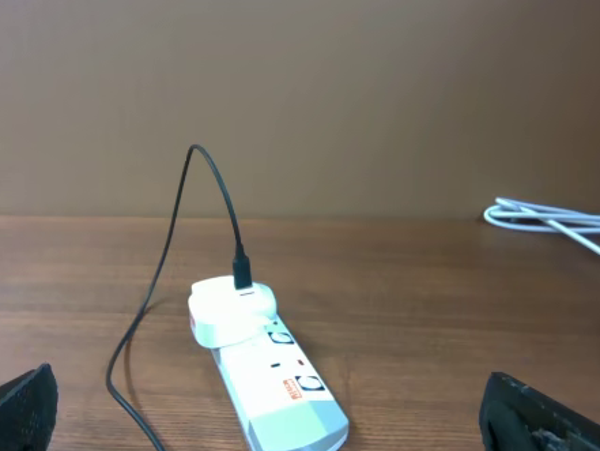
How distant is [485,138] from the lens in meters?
0.616

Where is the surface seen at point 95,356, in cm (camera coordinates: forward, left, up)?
(36.3, 17.4, -11.1)

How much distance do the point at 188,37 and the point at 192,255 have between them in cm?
26.9

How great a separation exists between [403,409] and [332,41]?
42.7cm

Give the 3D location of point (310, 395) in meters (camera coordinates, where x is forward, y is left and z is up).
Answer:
(0.308, -0.007, -0.119)

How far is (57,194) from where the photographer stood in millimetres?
616

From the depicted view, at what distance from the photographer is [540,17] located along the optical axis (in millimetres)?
555

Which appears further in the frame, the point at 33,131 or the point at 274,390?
the point at 33,131

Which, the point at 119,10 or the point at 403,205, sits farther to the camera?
the point at 403,205

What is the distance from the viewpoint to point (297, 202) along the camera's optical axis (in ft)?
2.105

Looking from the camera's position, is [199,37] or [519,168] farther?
[519,168]

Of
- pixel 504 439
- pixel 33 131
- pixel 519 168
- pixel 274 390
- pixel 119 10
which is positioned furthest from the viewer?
pixel 519 168

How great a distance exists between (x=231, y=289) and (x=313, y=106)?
0.315 m

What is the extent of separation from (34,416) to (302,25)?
0.541 m

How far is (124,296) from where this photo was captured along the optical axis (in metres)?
0.447

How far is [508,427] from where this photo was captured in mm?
87

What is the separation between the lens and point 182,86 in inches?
22.16

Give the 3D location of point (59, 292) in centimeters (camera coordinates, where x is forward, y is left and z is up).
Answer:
(44.7, 25.4, -7.0)

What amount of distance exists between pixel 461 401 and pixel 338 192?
1.162 ft

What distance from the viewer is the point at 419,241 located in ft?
1.936

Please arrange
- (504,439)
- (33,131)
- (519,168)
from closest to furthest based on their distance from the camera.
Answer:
(504,439), (33,131), (519,168)

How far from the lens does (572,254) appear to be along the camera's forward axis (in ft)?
1.885

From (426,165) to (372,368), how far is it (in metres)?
0.348
